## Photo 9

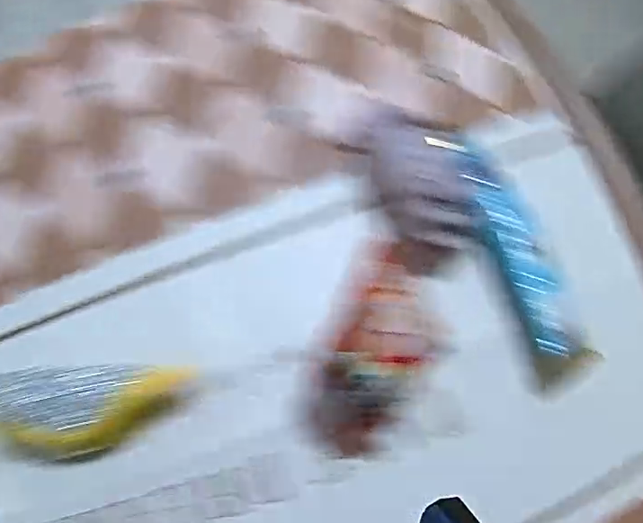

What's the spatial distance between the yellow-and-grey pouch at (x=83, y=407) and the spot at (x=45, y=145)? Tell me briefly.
Just about 20.0cm.

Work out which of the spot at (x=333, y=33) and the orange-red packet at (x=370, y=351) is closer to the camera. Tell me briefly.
The orange-red packet at (x=370, y=351).

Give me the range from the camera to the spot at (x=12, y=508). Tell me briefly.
Roughly 29.0cm from the viewpoint.

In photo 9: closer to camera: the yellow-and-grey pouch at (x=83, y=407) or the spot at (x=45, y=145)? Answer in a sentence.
It's the yellow-and-grey pouch at (x=83, y=407).

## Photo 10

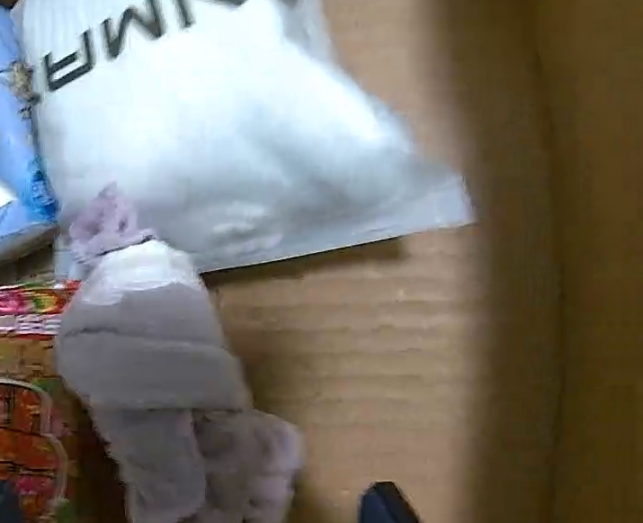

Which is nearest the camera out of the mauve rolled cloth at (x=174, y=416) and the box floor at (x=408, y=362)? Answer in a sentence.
The mauve rolled cloth is the nearer one.

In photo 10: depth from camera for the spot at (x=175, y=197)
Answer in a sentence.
It's 13.8cm away.

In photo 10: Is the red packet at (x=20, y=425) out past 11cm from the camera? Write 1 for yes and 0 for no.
1

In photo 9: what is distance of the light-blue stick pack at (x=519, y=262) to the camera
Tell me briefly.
About 34.0cm from the camera.

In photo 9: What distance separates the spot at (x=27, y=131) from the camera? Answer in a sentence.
The depth is 37.4cm.

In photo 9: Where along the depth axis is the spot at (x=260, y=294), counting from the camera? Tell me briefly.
Looks like 34.4cm.

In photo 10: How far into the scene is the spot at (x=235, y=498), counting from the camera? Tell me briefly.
About 14.1cm.

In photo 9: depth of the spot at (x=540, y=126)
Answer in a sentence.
It's about 39.7cm away.

